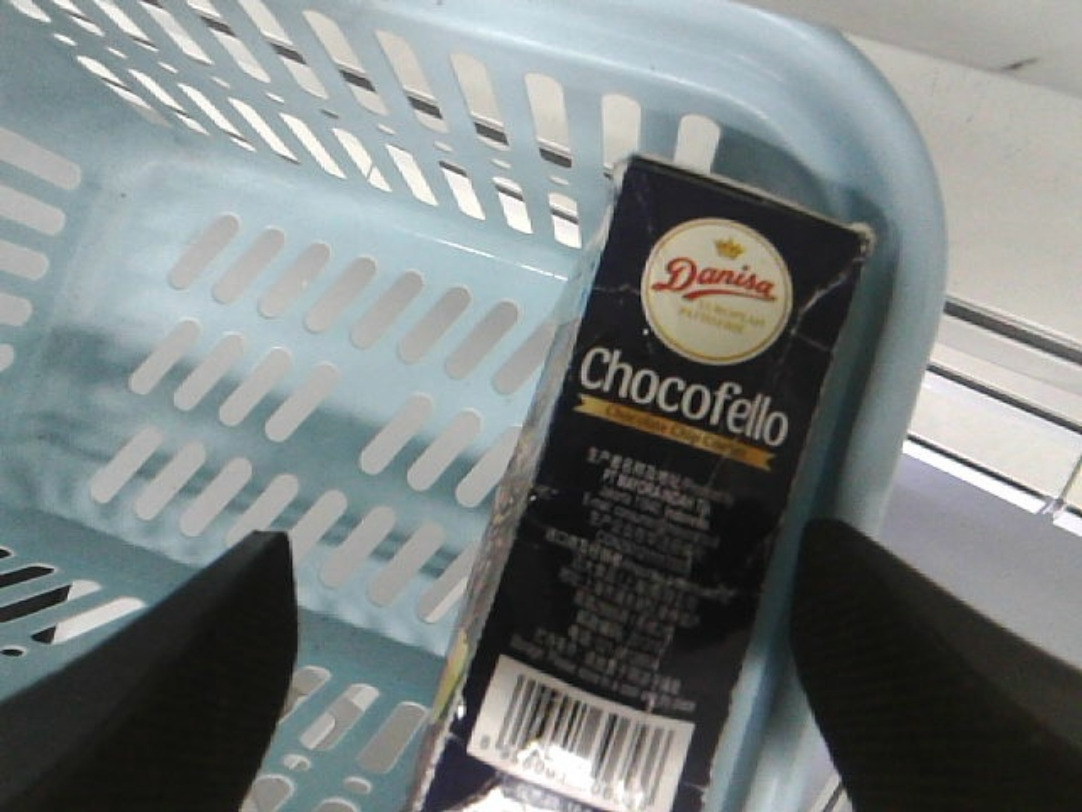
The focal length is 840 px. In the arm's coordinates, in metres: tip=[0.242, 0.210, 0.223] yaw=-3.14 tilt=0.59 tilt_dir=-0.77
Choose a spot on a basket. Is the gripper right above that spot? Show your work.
Basket: pixel (298, 224)
Spot straight below the gripper: (556, 581)
Offset right in the image ≈ -0.155 m
Offset up in the image ≈ 0.089 m
Image right, in the arm's axes = (cos(yaw), sin(yaw)) = (cos(-3.14), sin(-3.14)) = (-1.000, -0.002)
Image up, in the arm's axes = (-sin(yaw), cos(yaw)) = (0.002, -1.000)
Move = offset right × image right + offset up × image up = -0.155 × (-1.000, -0.002) + 0.089 × (0.002, -1.000) = (0.155, -0.089) m
Target = tip + move = (0.242, 0.210) + (0.155, -0.089) = (0.397, 0.121) m
Length of the move = √(0.155² + (-0.089)²) = 0.179 m
Lined up (within 0.02 m)? 0.179 ≥ 0.02, so no
